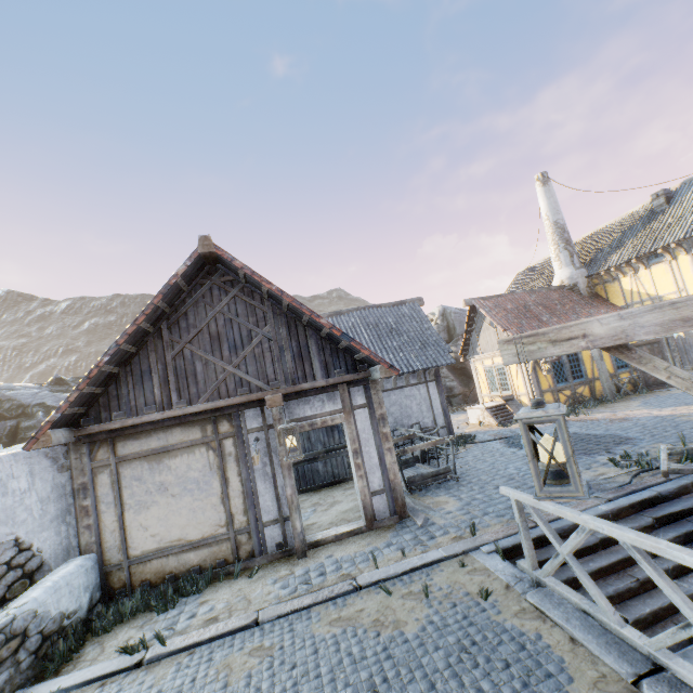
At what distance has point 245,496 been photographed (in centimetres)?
659

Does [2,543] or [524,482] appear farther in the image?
[524,482]

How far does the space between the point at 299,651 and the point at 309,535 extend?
115 inches

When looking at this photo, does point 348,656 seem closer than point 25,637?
Yes

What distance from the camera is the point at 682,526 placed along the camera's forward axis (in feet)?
18.1

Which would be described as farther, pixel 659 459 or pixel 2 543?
pixel 659 459

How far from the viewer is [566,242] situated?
18.3 metres

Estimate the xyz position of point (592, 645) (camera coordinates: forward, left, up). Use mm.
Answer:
(3299, -2345, -2850)

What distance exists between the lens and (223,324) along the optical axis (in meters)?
6.74

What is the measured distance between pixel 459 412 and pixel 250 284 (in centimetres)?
1760

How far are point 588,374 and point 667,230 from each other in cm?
679

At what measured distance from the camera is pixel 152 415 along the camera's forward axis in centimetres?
620

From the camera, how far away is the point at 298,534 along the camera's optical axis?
20.9ft

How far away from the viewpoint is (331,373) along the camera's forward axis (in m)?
7.02

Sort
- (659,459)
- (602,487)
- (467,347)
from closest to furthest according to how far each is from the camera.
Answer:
(602,487) → (659,459) → (467,347)

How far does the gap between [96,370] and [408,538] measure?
19.8 ft

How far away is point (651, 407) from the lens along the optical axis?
12.3m

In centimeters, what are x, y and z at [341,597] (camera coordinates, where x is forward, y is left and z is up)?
(492, 7, -356)

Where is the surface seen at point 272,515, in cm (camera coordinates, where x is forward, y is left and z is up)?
(663, 142, -324)

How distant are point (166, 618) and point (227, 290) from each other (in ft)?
18.0

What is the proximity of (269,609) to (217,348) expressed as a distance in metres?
4.30

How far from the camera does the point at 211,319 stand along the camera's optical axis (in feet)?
22.0

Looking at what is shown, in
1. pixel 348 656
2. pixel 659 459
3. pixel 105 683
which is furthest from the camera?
pixel 659 459
